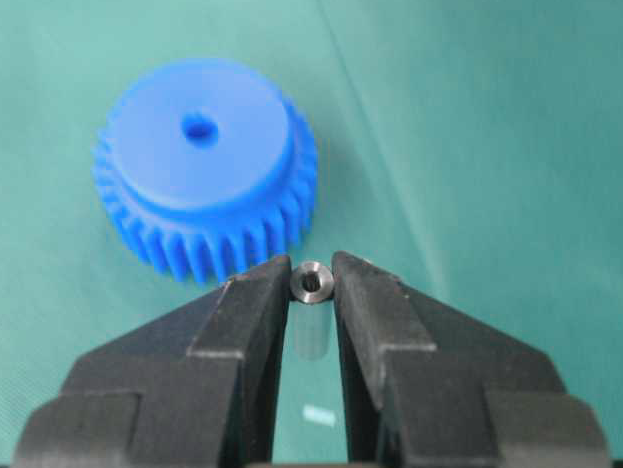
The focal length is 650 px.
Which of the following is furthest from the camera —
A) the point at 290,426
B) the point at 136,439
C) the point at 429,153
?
the point at 429,153

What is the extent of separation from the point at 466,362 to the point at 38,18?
34.4cm

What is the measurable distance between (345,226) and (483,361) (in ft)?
0.662

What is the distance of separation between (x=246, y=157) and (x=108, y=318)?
88 millimetres

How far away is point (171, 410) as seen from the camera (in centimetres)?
7.8

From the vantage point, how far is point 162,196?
24.4 cm

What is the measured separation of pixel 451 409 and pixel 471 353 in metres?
0.015

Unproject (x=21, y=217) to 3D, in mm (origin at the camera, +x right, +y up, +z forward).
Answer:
(-130, 7, 292)

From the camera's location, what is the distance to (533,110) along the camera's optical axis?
325 mm

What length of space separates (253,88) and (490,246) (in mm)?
123

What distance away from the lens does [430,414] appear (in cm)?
7.8

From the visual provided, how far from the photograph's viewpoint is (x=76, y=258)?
281mm

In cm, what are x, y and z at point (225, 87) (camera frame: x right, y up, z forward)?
(-3.6, 6.1, 27.0)

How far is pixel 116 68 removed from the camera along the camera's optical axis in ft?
1.108

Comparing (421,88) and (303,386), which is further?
(421,88)

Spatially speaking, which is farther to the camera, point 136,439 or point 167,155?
point 167,155

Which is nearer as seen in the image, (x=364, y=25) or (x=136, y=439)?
(x=136, y=439)

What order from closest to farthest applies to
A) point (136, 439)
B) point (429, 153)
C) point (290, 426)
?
point (136, 439), point (290, 426), point (429, 153)

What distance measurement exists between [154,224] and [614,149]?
0.716 feet

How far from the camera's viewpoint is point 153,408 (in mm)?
78

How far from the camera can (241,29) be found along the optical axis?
1.155 feet

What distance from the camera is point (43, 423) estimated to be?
7.5cm

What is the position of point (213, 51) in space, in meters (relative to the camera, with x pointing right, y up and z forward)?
(-0.052, 0.096, 0.344)
